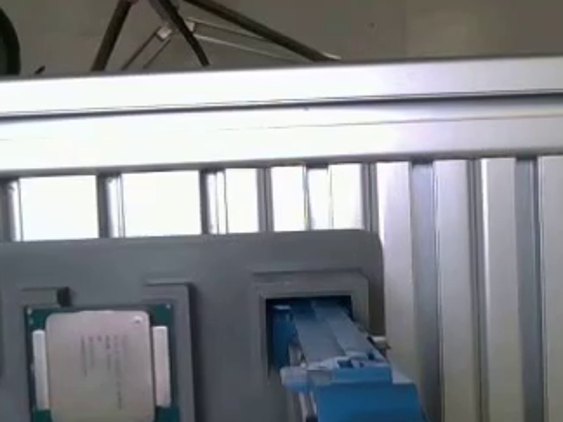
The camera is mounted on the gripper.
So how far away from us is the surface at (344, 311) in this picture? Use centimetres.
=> 22.0 centimetres
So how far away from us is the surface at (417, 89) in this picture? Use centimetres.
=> 26.3 centimetres
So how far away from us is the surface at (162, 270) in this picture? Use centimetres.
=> 25.8 centimetres
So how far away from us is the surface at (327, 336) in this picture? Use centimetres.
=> 18.7 centimetres
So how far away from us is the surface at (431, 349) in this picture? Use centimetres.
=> 26.1 centimetres
